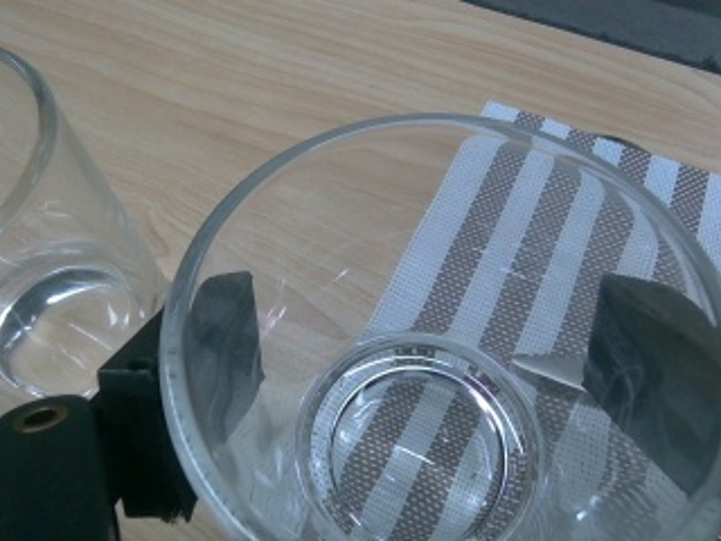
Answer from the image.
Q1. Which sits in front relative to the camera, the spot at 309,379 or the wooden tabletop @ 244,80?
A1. spot at 309,379

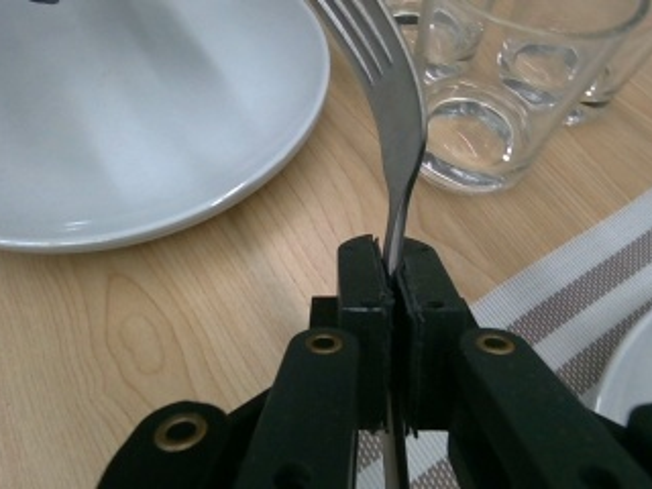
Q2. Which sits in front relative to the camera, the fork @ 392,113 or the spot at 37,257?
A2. fork @ 392,113

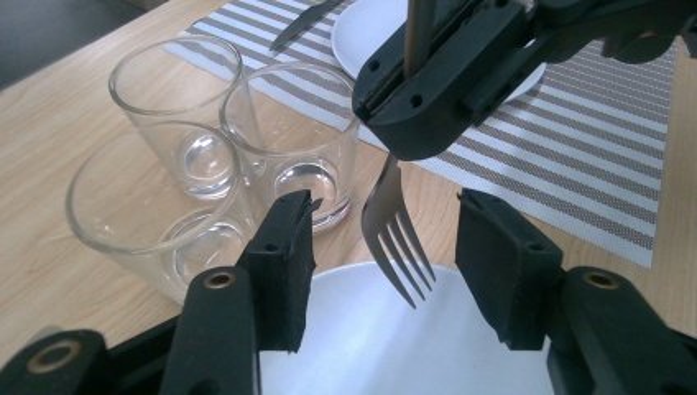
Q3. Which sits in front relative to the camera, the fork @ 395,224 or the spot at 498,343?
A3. fork @ 395,224

